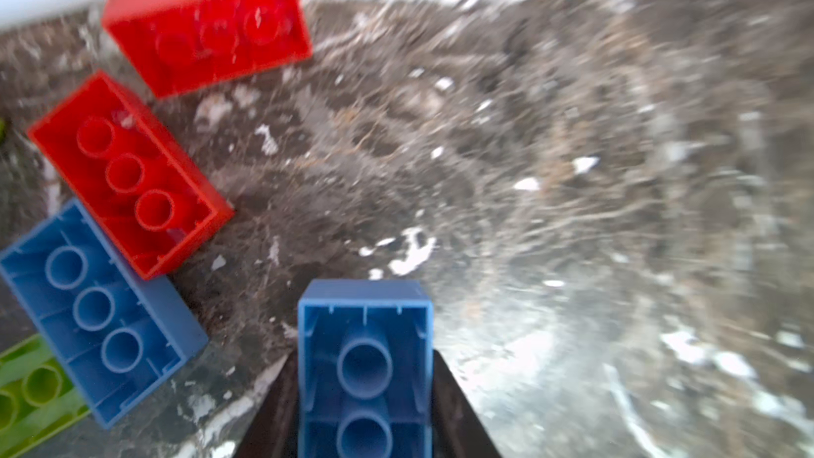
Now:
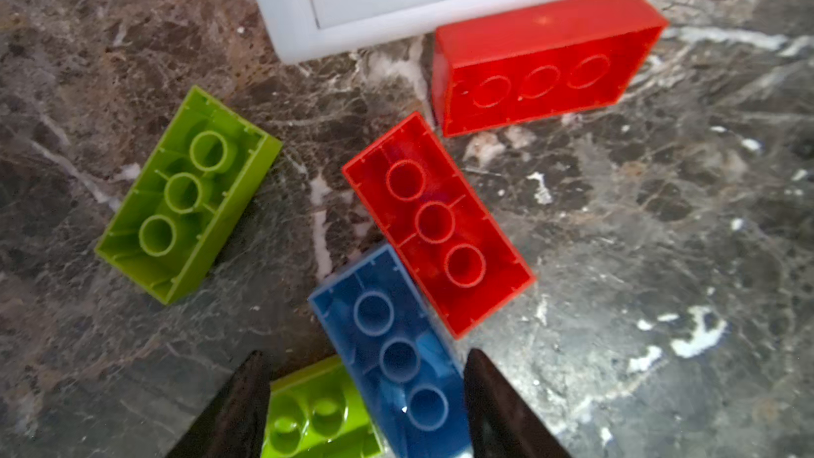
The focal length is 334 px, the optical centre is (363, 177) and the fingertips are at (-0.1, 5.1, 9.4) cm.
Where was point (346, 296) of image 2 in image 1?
[38, 255]
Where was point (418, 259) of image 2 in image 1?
[114, 211]
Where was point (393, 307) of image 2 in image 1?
[86, 259]
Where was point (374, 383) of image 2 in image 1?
[69, 336]
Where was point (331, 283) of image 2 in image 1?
[18, 244]
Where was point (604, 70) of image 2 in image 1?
[281, 24]
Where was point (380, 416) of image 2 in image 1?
[75, 366]
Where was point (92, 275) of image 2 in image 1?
out of view
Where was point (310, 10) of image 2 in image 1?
out of view
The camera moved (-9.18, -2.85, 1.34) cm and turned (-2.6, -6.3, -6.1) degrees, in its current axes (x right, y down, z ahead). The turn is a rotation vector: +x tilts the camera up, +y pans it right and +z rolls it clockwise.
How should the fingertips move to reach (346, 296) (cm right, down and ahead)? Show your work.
Match in image 1: (38, 255)
Lens distortion: small
Corrected for the turn = (38, 255) rotated by (2.6, 6.3, 6.1) degrees = (100, 203)
Shift in x = 100 − 346 = -246 px
Pixels from centre = 100 − 363 = -263 px
Depth = (focal length × move right − pixels from centre × move ahead) / shift = (334 × (-9.18) − (-263) × 1.34) / (-246) = (-3066.12 − (-352.42)) / (-246) = -2713.7 / (-246) = 11.0 cm
Right of the camera ≈ -0.5 cm
Down from the camera ≈ 3.7 cm
Offset = (right, down, depth) − fingertips = (-0.5, 3.7, 11.0) − (-0.1, 5.1, 9.4) = (-0.4, -1.4, 1.6) cm
Between the fingers? no
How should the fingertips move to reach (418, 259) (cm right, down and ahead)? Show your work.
Match in image 1: (114, 211)
Lens distortion: small
Corrected for the turn = (114, 211) rotated by (2.6, 6.3, 6.1) degrees = (166, 171)
Shift in x = 166 − 418 = -252 px
Pixels from centre = 166 − 363 = -197 px
Depth = (focal length × move right − pixels from centre × move ahead) / shift = (334 × (-9.18) − (-197) × 1.34) / (-252) = (-3066.12 − (-263.98)) / (-252) = -2802.14 / (-252) = 11.1 cm
Right of the camera ≈ 1.9 cm
Down from the camera ≈ 2.6 cm
Offset = (right, down, depth) − fingertips = (1.9, 2.6, 11.1) − (-0.1, 5.1, 9.4) = (2.0, -2.5, 1.7) cm
Between the fingers? no
